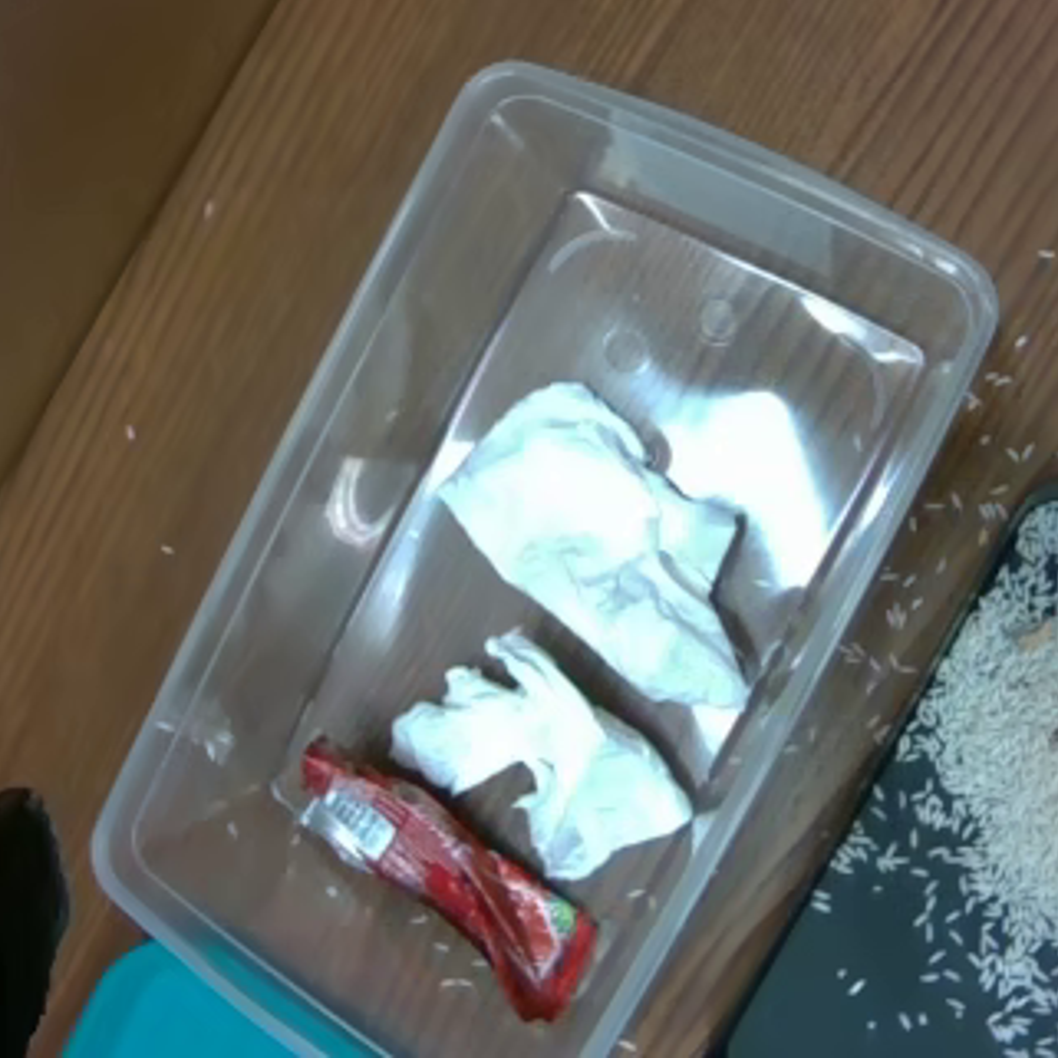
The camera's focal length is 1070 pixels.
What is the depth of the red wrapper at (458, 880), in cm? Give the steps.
Actual size ~ 13.7 cm
Edge pixels: (309, 748), (575, 984)
Apparent size = sqrt((575 - 309)**2 + (984 - 748)**2) = 356 px
Depth = focal length * actual size / apparent size = 1070 * 13.7 / 356 = 41.2 cm
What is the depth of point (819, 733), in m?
0.403
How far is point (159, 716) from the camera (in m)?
0.366
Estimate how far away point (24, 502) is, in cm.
50.6
